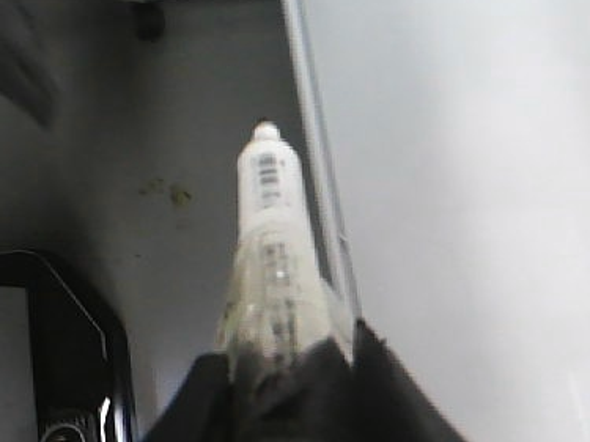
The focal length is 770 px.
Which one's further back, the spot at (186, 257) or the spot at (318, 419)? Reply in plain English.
Comparing how far the spot at (186, 257) and the spot at (318, 419) are from the camera, the farther is the spot at (186, 257).
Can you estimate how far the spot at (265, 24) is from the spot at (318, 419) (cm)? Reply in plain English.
A straight line from the spot at (318, 419) to the spot at (265, 24) would be 124.2 centimeters long.
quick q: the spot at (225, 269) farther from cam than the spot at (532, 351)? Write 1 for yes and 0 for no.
1
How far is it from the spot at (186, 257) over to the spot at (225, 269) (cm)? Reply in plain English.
The distance separating the spot at (186, 257) and the spot at (225, 269) is roughly 6.2 centimeters.
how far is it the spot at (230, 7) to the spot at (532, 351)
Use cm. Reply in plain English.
Taking depth into account, the spot at (230, 7) and the spot at (532, 351) are 104.5 centimeters apart.
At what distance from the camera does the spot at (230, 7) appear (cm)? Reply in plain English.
The spot at (230, 7) is at a depth of 128.8 centimeters.
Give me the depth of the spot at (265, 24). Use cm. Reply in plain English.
The z-distance from the camera to the spot at (265, 24) is 128.2 centimeters.
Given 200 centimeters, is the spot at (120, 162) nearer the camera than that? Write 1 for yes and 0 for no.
1
